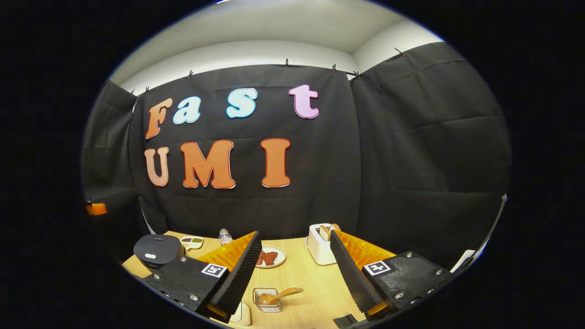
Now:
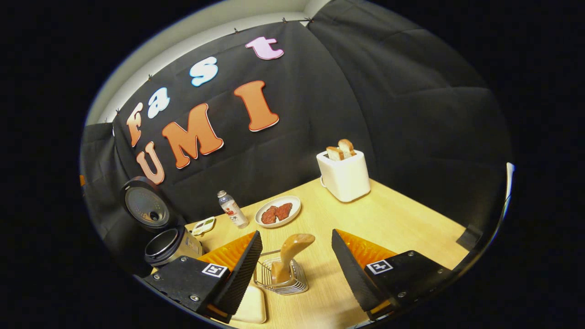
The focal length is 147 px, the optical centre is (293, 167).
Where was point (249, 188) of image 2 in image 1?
[243, 227]
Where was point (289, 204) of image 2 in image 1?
[276, 254]
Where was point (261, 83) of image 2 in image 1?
[287, 143]
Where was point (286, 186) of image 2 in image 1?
[276, 236]
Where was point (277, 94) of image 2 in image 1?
[297, 159]
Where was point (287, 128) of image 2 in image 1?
[294, 193]
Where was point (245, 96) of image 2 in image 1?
[269, 151]
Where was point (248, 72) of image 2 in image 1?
[280, 126]
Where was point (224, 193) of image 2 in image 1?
[225, 232]
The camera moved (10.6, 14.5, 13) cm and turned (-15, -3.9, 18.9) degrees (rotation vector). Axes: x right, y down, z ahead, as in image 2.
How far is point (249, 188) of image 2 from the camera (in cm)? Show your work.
In image 1: (243, 227)
Lens distortion: too large to triangulate
Depth by eye: about 78.7 cm
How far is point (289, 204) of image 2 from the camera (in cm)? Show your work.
In image 1: (276, 254)
Lens distortion: too large to triangulate
Depth by eye: about 58.9 cm
